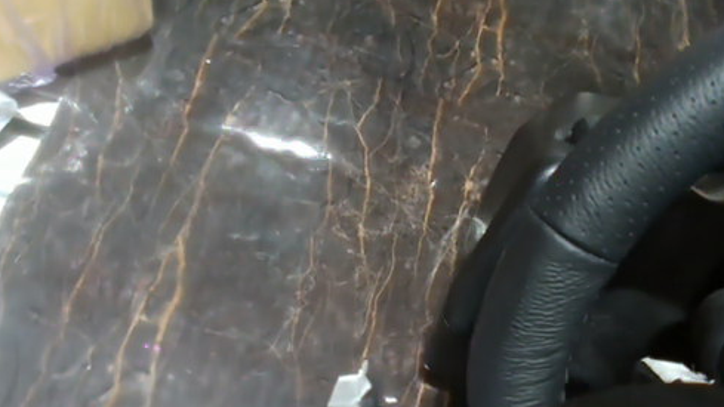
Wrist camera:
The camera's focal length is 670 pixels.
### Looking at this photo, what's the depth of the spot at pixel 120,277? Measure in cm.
34.2

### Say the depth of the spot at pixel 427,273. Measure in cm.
37.0

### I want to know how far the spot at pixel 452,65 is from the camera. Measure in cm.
44.6

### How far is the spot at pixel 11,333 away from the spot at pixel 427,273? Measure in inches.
8.2

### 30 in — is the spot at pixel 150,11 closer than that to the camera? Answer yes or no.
yes

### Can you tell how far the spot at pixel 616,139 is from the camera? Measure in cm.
17.9

